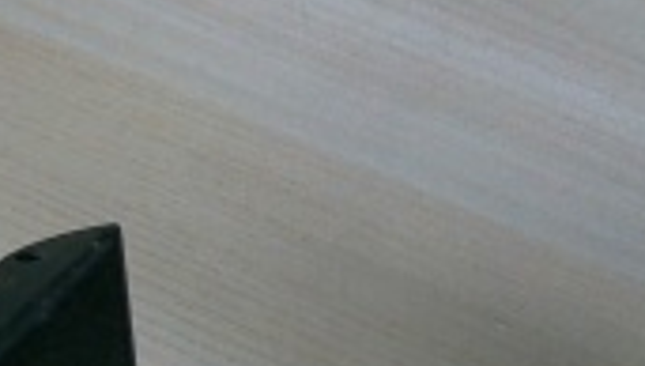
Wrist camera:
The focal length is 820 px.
what is distance of the spot at (401, 179) to the camera
1. 168 mm
2. 612 mm
3. 258 mm
4. 398 mm
1. 168 mm
what is distance of the spot at (284, 266) to the camera
1. 362 mm
2. 168 mm
3. 78 mm
4. 777 mm
2. 168 mm
what is distance of the spot at (397, 235) to the camera
1. 62 mm
2. 165 mm
3. 101 mm
4. 38 mm
2. 165 mm
what is distance of the spot at (533, 269) to the camera
1. 336 mm
2. 73 mm
3. 156 mm
3. 156 mm
what is distance of the spot at (269, 122) to the camera
1. 90 mm
2. 127 mm
3. 179 mm
3. 179 mm
